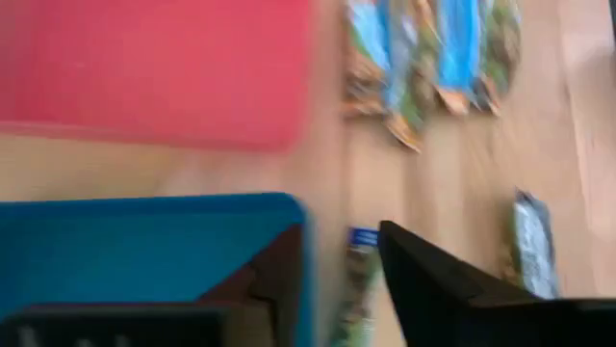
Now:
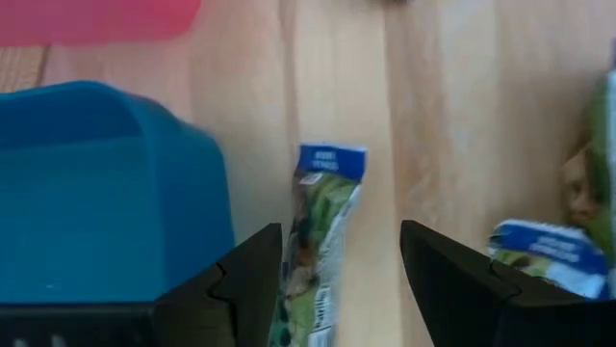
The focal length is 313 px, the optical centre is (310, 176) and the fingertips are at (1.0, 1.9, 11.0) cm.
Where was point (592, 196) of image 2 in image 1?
[513, 267]
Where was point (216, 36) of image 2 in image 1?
[299, 156]
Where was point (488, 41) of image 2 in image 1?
[457, 177]
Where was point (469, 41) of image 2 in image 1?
[447, 177]
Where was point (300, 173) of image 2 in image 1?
[353, 246]
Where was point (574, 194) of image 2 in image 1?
[506, 267]
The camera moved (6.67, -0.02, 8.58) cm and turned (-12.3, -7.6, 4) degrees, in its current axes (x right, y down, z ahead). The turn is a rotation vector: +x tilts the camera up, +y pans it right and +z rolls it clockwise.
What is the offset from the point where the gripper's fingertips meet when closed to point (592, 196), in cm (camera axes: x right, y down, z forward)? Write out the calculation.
Same point in image 1: (513, 267)
Lens distortion: small, but the shift is too small to rely on once the turn is undone
Depth by eye ≈ 11.5 cm
Right of the camera = (x - centre x) × depth / focal length = (592 - 310) × 11.5 / 313 = 10.4 cm
Down from the camera = (y - centre y) × depth / focal length = (196 - 176) × 11.5 / 313 = 0.7 cm
Offset = (right, down, depth) - fingertips = (10.4, 0.7, 11.5) - (1.0, 1.9, 11.0) = (9.4, -1.2, 0.5) cm
Is that point where the fingertips would close? no
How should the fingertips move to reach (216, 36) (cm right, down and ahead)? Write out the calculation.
Same point in image 1: (299, 156)
Lens distortion: small
Without the rotation = (299, 156) rotated by (12.3, 7.6, -4) degrees = (337, 86)
Parallax in x = 337 - 216 = 121 px
Pixels from centre = 337 - 310 = 27 px
Depth = (focal length × move right - pixels from centre × move ahead) / parallax = (313 × 6.67 - 27 × 8.58) / 121 = (2087.71 - 231.66) / 121 = 1856.05 / 121 = 15.3 cm
Right of the camera = (x - centre x) × depth / focal length = (216 - 310) × 15.3 / 313 = -4.6 cm
Down from the camera = (y - centre y) × depth / focal length = (36 - 176) × 15.3 / 313 = -6.8 cm
Offset = (right, down, depth) - fingertips = (-4.6, -6.8, 15.3) - (1.0, 1.9, 11.0) = (-5.6, -8.7, 4.3) cm
Is that point where the fingertips would close? no
